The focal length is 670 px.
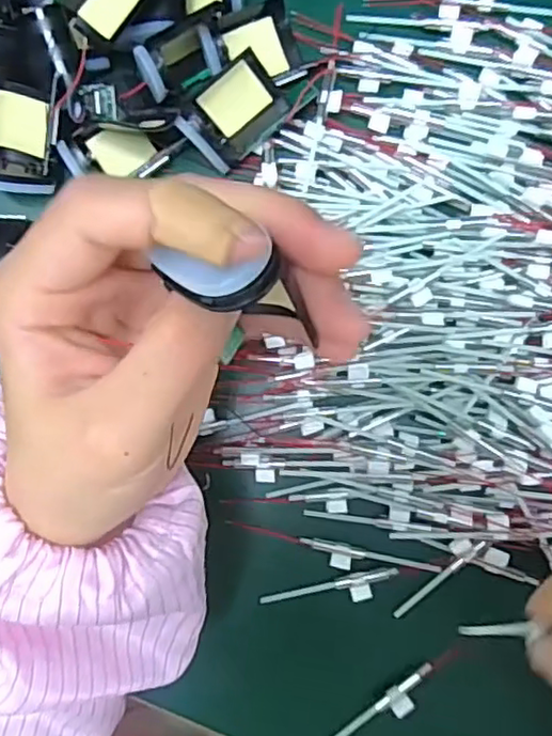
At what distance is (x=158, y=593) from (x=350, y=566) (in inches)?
4.52

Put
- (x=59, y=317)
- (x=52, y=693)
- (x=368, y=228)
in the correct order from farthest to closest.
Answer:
(x=368, y=228), (x=52, y=693), (x=59, y=317)

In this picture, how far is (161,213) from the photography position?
13.9cm

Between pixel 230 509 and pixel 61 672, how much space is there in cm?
10.9

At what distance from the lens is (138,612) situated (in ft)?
0.654

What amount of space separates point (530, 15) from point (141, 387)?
25.2cm

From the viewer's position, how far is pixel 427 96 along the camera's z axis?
296mm

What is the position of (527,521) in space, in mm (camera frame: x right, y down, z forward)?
(104, 64, 294)

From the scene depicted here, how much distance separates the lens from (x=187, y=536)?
0.725 ft

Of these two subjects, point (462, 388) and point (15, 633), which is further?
point (462, 388)

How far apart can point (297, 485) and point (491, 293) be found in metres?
0.115

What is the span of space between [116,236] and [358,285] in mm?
158

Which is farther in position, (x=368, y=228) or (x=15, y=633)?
(x=368, y=228)

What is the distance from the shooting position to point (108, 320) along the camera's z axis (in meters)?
0.182

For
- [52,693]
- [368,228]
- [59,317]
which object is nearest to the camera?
[59,317]

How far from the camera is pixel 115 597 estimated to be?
0.196m

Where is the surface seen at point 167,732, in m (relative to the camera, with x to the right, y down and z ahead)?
(-0.063, 0.207, 0.382)

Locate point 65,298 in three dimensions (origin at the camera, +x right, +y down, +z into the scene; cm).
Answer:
(-5.2, -1.7, 16.0)

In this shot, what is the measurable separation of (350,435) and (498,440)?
59mm

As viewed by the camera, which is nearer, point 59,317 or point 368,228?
point 59,317

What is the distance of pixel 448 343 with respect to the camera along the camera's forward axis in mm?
288

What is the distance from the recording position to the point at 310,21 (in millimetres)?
301

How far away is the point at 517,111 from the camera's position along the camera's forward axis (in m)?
0.290
